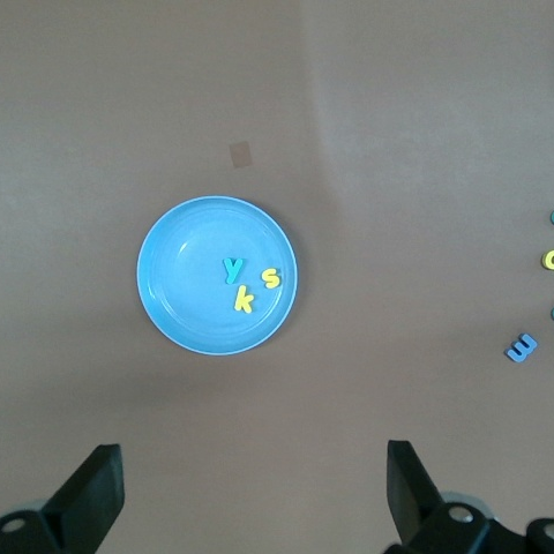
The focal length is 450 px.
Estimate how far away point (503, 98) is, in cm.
54.2
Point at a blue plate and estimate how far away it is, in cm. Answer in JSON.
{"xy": [187, 294], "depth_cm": 57.2}
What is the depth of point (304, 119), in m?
0.55
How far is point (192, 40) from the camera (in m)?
0.53
